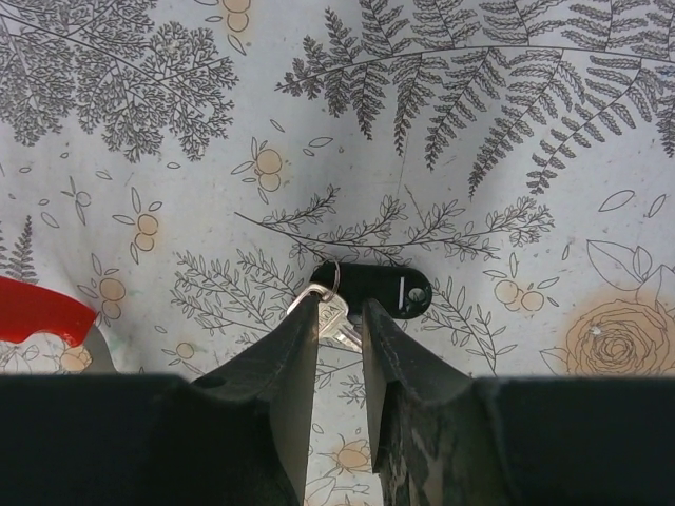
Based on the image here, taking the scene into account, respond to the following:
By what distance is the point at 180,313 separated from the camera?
181mm

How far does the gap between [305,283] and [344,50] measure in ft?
0.293

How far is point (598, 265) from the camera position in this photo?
0.494ft

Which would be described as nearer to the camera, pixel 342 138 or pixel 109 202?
pixel 342 138

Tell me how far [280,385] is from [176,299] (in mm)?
122

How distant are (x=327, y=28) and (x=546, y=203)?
0.332 feet

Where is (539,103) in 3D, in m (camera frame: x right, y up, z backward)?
(0.069, 0.053, -0.142)

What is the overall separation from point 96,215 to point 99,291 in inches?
1.36

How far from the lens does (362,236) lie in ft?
0.530

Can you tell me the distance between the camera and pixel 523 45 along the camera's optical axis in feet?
0.456

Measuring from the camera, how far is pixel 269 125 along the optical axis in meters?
0.158

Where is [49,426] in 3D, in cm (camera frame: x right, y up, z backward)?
(-2.3, -1.3, -3.2)

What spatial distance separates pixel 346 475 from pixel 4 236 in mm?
190

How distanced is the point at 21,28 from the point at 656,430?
22.8 centimetres

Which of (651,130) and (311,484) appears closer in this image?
(651,130)

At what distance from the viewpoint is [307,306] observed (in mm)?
133

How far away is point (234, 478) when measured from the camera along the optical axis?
0.159 ft

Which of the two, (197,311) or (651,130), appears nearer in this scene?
(651,130)

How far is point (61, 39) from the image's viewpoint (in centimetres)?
16.3

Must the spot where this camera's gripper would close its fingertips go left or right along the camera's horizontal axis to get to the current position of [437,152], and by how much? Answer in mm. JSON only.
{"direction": "right", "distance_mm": 36}

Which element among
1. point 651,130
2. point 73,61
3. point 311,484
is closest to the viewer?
point 651,130

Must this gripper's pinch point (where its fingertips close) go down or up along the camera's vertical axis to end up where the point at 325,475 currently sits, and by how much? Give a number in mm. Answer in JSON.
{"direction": "down", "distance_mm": 81}

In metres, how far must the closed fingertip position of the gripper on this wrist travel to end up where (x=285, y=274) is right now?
0.032

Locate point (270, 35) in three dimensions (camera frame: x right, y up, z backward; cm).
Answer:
(-2.6, 8.2, -15.1)

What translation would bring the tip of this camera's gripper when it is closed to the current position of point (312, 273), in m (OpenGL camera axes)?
(-0.011, 0.012, -0.019)

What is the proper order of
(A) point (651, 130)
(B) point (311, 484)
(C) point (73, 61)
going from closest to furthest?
(A) point (651, 130) < (C) point (73, 61) < (B) point (311, 484)

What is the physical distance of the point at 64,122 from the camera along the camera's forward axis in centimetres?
17.0
